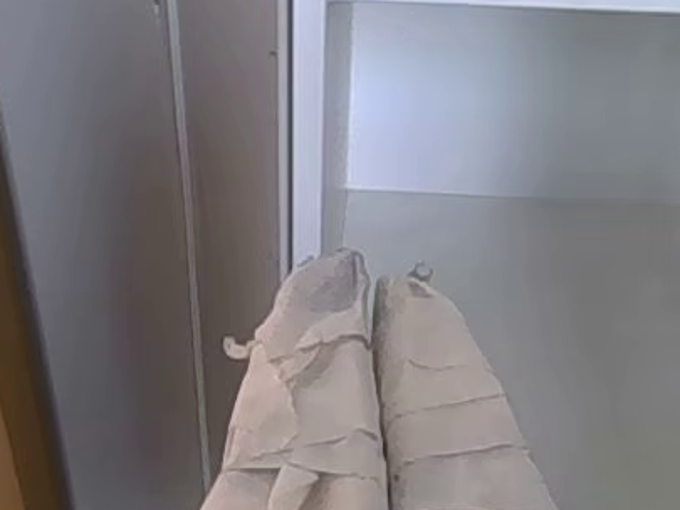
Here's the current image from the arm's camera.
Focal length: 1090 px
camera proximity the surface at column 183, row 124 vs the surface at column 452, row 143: surface at column 183, row 124
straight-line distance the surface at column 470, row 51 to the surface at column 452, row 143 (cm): 10.1
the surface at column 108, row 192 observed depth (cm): 55.4
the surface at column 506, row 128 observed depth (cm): 111.6
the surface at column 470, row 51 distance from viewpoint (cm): 106.4
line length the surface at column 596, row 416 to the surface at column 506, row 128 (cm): 32.0
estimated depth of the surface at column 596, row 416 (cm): 93.8
